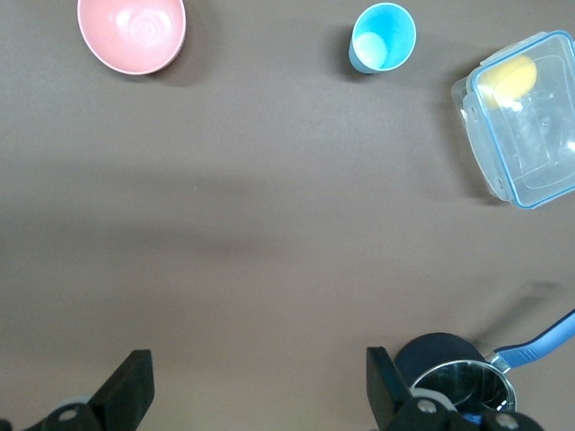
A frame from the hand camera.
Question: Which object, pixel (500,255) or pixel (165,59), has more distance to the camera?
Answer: Pixel (500,255) is more distant.

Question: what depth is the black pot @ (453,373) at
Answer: 53.4 cm, roughly.

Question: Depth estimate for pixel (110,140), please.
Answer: Maybe 52.7 cm.

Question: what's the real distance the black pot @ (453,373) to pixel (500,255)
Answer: approx 19.7 cm

